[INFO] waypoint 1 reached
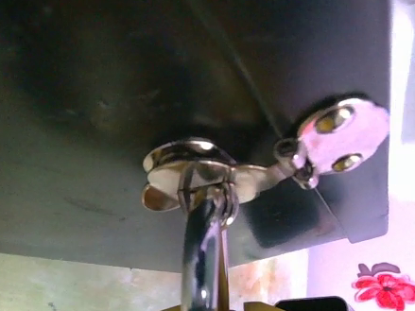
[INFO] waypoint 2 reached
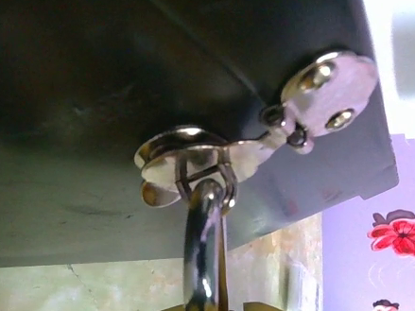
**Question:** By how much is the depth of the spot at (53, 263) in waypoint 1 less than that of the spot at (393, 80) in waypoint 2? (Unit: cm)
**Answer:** 14.2

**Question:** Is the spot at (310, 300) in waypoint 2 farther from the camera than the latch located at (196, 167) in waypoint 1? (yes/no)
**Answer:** yes

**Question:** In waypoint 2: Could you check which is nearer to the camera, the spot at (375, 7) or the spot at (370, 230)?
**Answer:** spot at (375, 7)

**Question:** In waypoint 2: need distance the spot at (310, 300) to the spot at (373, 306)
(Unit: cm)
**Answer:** 26.1

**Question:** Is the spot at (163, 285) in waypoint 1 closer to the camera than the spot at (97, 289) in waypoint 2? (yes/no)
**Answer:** no

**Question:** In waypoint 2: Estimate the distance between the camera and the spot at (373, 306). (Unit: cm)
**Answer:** 63.8

